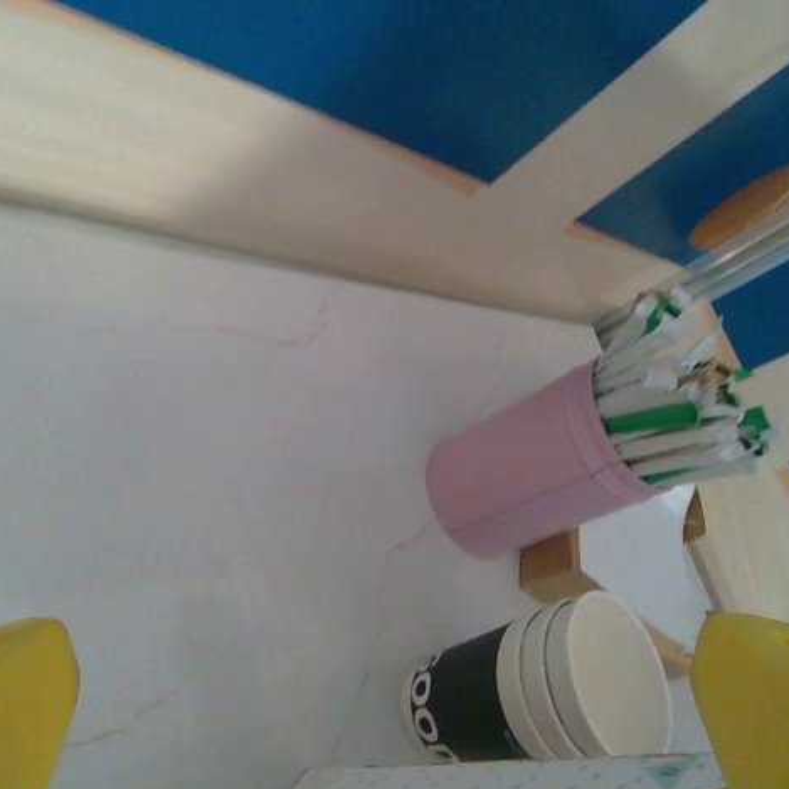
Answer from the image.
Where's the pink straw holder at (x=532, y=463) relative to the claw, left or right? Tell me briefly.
Right, no doubt.
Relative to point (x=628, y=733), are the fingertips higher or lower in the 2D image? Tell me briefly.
The fingertips are higher in the 2D image.
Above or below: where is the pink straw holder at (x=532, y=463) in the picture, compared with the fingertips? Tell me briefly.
The pink straw holder at (x=532, y=463) appears above the fingertips in the picture.
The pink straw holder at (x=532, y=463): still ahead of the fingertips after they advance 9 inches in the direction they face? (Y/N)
Y
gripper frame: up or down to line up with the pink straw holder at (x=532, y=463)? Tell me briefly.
It's down in the gripper's frame.
